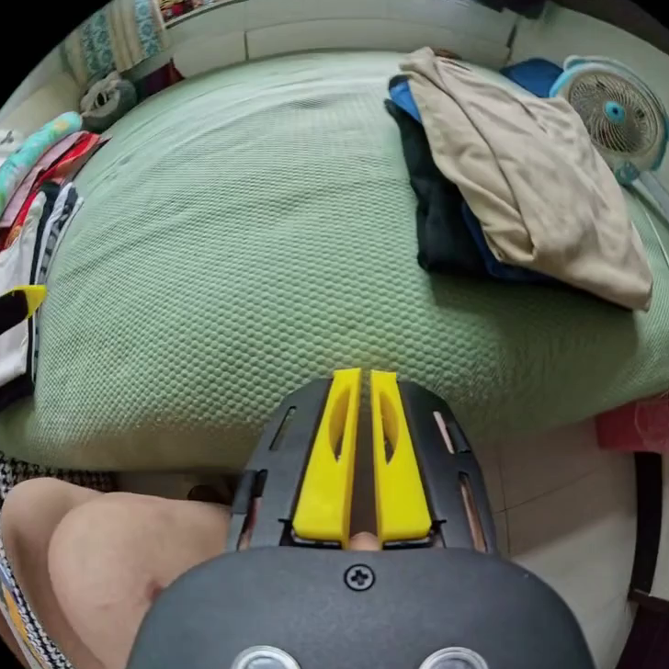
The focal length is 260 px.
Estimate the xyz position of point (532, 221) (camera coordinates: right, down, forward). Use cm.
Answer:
(14.3, -9.4, 14.9)

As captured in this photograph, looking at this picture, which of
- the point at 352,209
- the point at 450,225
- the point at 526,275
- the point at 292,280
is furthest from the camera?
the point at 352,209

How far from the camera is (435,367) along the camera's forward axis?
0.22 m

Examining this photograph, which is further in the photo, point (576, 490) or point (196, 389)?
point (576, 490)

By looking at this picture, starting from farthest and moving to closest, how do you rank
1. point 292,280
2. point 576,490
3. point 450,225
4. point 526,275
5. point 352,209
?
1. point 576,490
2. point 352,209
3. point 292,280
4. point 450,225
5. point 526,275

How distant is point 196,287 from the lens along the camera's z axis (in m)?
0.27

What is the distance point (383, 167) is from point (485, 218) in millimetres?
210

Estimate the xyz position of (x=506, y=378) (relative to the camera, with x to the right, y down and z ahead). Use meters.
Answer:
(0.170, 0.038, 0.215)

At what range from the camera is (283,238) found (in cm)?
29.3

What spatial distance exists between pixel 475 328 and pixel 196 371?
0.916 ft

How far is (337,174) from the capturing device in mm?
329

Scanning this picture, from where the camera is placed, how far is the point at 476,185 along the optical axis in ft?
0.61

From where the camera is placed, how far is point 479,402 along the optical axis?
220 mm

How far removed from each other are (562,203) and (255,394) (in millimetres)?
333

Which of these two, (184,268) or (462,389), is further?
(184,268)

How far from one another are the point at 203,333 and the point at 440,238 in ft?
0.81

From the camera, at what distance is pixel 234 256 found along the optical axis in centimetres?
28.7

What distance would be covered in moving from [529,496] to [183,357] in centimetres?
105.6

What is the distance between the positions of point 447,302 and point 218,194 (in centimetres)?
35.4

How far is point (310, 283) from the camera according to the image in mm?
257

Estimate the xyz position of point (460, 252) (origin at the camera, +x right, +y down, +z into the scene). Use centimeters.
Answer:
(11.1, -7.9, 21.2)

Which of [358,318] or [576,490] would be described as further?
[576,490]

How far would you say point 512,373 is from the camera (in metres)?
0.21
